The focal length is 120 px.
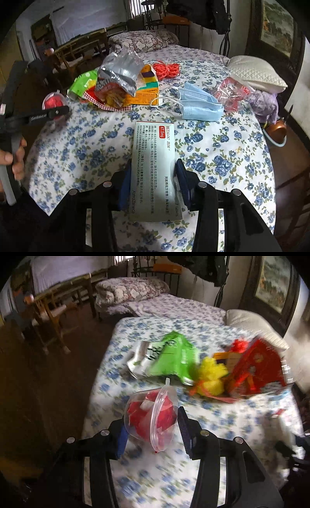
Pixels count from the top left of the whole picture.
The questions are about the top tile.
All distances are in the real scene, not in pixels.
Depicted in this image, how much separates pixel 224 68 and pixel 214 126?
280mm

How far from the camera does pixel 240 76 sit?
39.3cm

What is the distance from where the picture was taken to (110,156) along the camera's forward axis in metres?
0.151

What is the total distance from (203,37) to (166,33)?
0.472m

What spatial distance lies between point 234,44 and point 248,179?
1429mm

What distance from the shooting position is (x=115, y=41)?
3.171ft

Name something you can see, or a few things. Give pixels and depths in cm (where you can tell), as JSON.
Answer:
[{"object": "pill box", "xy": [155, 166], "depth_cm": 10.3}, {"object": "pink wrapper", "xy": [232, 95], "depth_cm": 17.5}, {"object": "white pillow", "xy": [256, 75]}, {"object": "silver foil bag", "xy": [120, 73], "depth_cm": 13.1}, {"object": "copper pot", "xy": [276, 132]}, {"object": "orange carton", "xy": [145, 93], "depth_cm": 19.3}]

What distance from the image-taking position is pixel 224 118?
0.569 ft

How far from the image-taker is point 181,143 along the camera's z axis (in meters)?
0.153

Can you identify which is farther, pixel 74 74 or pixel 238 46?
pixel 74 74

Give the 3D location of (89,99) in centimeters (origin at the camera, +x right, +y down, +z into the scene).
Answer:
(-11.1, -5.6, 17.5)

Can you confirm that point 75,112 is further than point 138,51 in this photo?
No

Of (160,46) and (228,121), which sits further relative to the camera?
(160,46)

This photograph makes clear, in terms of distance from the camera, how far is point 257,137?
0.143 m

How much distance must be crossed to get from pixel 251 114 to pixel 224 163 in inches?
5.16

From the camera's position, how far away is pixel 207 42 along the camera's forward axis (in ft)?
3.558

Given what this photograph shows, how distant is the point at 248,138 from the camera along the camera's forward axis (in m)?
0.145

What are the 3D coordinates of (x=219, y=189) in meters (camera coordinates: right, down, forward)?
(0.073, 0.065, 0.111)
